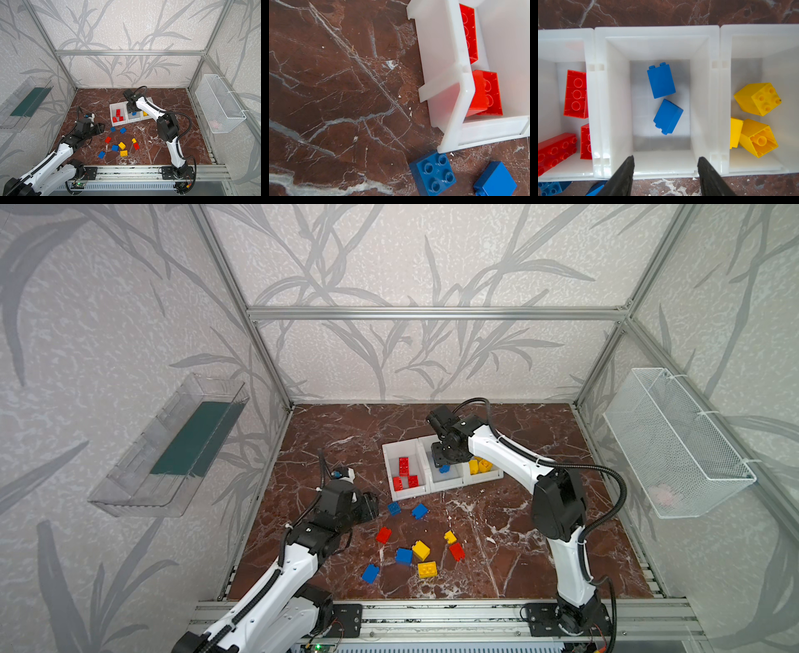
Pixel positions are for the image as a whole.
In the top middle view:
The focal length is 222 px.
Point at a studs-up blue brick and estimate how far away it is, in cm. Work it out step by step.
Pixel: (432, 175)
Edge pixels: (416, 183), (450, 165)
Span in pixels = sqrt((450 - 416)**2 + (183 - 165)**2) = 38 px
Physical span ~ 3.6 cm
Distance from the camera = focal length * physical span / span in pixels = 222 * 3.6 / 38 = 21.0 cm
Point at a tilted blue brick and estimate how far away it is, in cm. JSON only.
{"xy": [494, 186], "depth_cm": 23.2}
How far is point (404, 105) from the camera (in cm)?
22.6
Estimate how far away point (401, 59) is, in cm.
23.8
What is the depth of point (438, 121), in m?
0.215
